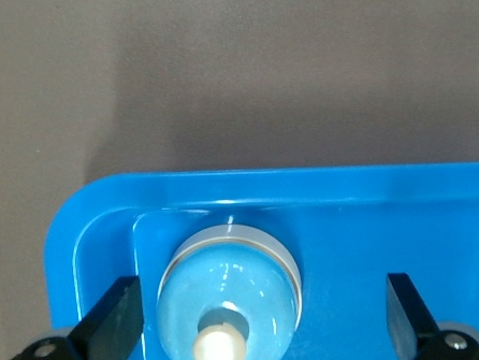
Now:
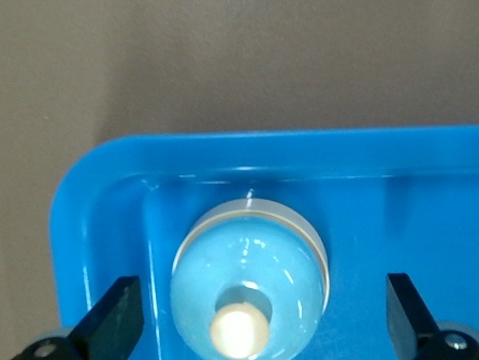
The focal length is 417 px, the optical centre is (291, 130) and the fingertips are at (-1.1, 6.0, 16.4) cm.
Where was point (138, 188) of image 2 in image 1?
[126, 217]
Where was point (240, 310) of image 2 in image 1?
[220, 330]
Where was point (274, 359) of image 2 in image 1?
out of view
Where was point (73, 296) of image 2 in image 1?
[65, 315]
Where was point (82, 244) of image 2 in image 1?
[74, 270]
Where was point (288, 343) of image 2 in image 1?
[264, 357]
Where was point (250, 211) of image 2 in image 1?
[230, 237]
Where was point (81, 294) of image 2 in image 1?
[73, 312]
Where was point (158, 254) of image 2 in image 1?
[145, 274]
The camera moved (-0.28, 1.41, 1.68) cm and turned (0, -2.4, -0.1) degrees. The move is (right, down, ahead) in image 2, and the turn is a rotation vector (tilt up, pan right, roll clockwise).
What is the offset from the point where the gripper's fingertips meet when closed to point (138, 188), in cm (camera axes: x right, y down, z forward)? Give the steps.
Same point in image 1: (126, 217)
Lens distortion: small
Corrected for the turn = (126, 217) rotated by (0, 2.4, 0.1) degrees = (146, 215)
Disparity in y = 215 - 188 = 27 px
Pixels from centre = 215 - 130 = 85 px
Depth = (focal length * move down - pixels from centre * move ahead) / disparity = (417 * 1.41 - 85 * 1.68) / 27 = (587.97 - 142.8) / 27 = 445.17 / 27 = 16.5 cm
Right of the camera = (x - centre x) * depth / focal length = (138 - 291) * 16.5 / 417 = -6.1 cm
Down from the camera = (y - centre y) * depth / focal length = (188 - 130) * 16.5 / 417 = 2.3 cm
From the fingertips = (right, down, depth) - fingertips = (-6.1, 2.3, 16.5) - (-1.1, 6.0, 16.4) = (-5.0, -3.7, 0.1) cm
Between the fingers? no
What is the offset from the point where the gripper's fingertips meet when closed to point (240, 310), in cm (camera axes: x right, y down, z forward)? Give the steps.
Same point in image 1: (220, 330)
Lens distortion: small
Corrected for the turn = (220, 330) rotated by (0, 2.4, 0.1) degrees = (238, 329)
Disparity in y = 329 - 310 = 19 px
Pixels from centre = 329 - 130 = 199 px
Depth = (focal length * move down - pixels from centre * move ahead) / disparity = (417 * 1.41 - 199 * 1.68) / 19 = (587.97 - 334.32) / 19 = 253.65 / 19 = 13.3 cm
Right of the camera = (x - centre x) * depth / focal length = (240 - 291) * 13.3 / 417 = -1.6 cm
Down from the camera = (y - centre y) * depth / focal length = (310 - 130) * 13.3 / 417 = 5.7 cm
From the fingertips = (right, down, depth) - fingertips = (-1.6, 5.7, 13.3) - (-1.1, 6.0, 16.4) = (-0.5, -0.3, -3.1) cm
Between the fingers? maybe
